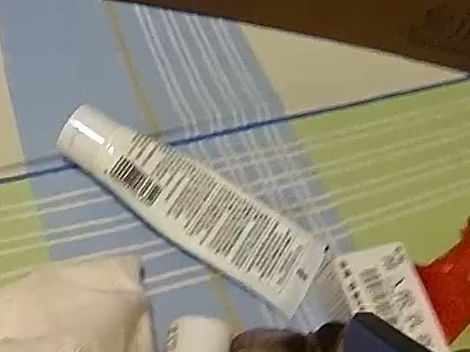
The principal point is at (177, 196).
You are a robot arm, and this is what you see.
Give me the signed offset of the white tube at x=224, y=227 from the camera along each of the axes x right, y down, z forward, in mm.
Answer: [33, 28, 301]
